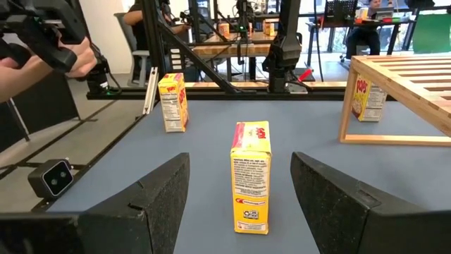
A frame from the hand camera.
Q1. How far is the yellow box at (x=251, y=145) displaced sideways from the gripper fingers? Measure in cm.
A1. right 1.8 cm

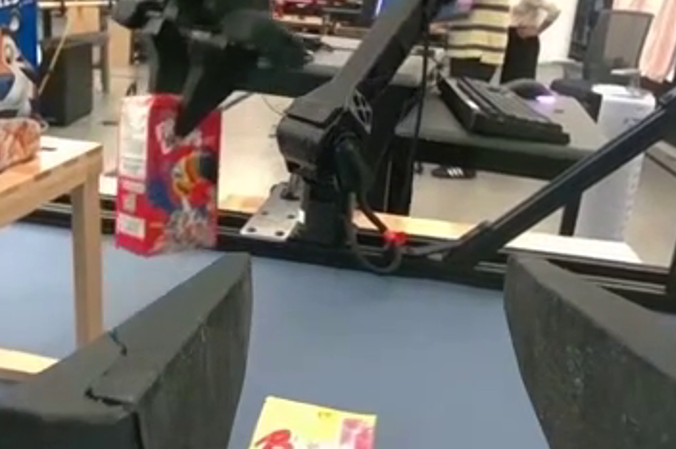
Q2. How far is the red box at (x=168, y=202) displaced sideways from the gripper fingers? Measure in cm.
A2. left 13.4 cm

